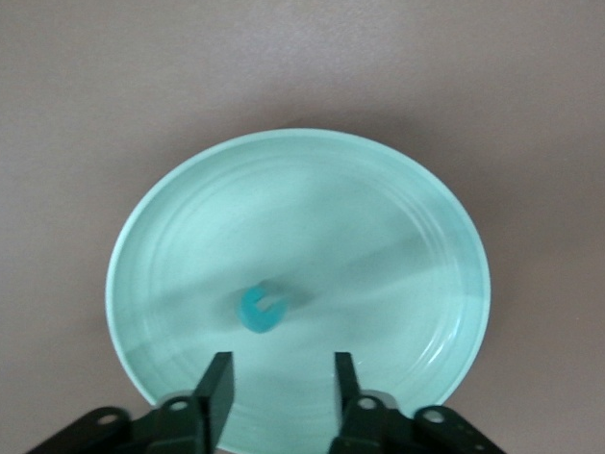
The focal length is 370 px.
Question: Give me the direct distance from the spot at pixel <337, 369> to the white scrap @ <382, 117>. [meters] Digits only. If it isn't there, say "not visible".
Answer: not visible

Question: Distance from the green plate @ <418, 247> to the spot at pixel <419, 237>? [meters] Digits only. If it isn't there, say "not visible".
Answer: 0.006

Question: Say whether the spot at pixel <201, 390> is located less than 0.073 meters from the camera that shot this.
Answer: No.

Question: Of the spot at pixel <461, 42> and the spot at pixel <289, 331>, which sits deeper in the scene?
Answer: spot at pixel <289, 331>

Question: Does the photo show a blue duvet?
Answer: No.

